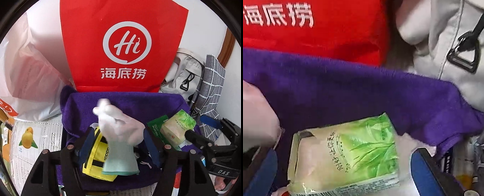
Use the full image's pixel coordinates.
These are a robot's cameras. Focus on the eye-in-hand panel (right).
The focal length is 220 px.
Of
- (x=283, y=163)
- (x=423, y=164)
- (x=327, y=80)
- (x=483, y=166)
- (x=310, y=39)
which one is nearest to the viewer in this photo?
(x=423, y=164)

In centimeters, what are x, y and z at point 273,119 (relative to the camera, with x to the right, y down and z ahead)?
(-8.6, 2.1, 19.8)

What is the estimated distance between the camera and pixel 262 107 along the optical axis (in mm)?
195

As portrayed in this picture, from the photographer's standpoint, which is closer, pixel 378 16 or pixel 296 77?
pixel 378 16

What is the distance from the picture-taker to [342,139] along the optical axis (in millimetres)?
147

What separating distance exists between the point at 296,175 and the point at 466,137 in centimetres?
18.2

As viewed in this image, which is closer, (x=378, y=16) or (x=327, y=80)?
(x=378, y=16)

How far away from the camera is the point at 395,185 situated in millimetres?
145

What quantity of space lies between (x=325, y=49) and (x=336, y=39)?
21 mm

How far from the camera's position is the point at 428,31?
0.216 metres

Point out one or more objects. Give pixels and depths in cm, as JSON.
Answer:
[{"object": "green tissue pack", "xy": [343, 154], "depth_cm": 14.0}, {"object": "towel", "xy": [340, 82], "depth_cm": 24.6}, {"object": "beige backpack", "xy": [465, 10], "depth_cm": 17.8}]

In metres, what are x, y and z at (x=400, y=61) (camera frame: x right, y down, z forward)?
(0.049, -0.047, 0.281)

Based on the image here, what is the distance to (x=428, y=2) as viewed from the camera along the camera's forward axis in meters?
0.201

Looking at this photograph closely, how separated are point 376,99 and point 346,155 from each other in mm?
110

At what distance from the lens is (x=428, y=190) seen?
0.089 meters

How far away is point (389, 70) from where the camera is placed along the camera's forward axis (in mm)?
232

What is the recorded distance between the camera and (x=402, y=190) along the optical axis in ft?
0.483

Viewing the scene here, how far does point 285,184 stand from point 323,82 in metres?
0.122
